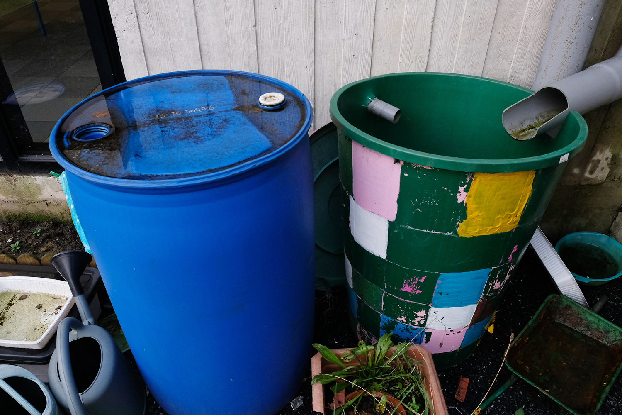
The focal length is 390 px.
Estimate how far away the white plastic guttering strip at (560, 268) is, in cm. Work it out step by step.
Edges: (536, 228), (587, 308)
Physical size ≈ 42.0 cm
Size in the image = √((587 - 536)² + (308 - 228)²) = 95 px
Depth = focal length × physical size / size in the image = 390 × 42.0 / 95 = 172.4 cm
